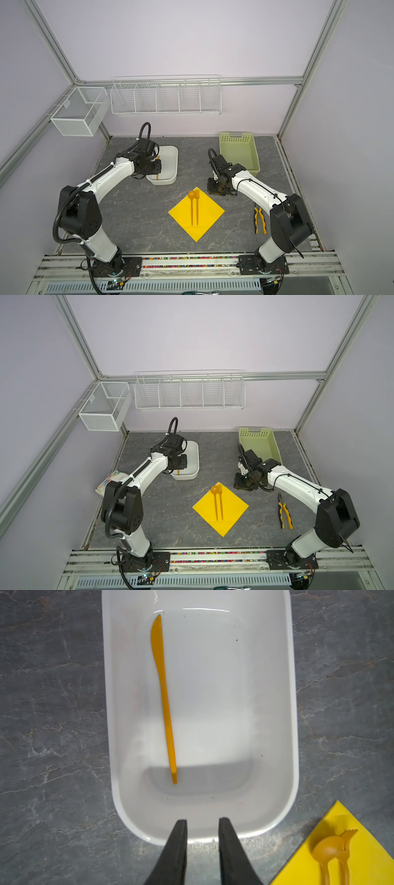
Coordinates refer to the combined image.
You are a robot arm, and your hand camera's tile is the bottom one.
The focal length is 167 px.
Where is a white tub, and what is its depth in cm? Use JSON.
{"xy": [290, 717], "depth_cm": 15.2}
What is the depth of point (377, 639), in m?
0.235
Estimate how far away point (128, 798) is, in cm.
14.7
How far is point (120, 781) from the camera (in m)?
0.140
